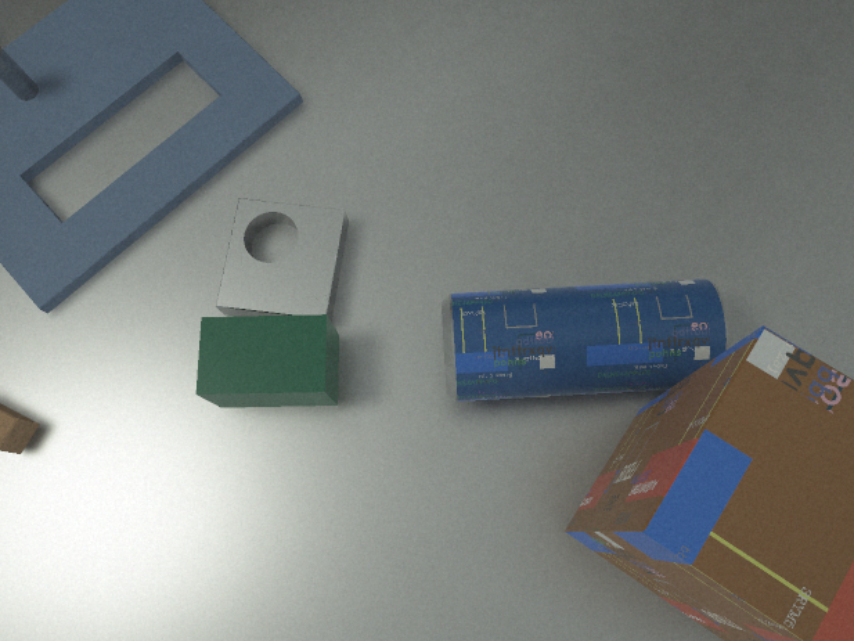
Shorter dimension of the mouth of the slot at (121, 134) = 0.040 m
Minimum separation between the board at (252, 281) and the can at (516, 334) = 0.059 m
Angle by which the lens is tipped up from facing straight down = 16 degrees
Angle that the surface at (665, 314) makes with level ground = 7 degrees
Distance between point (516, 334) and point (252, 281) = 0.144 m
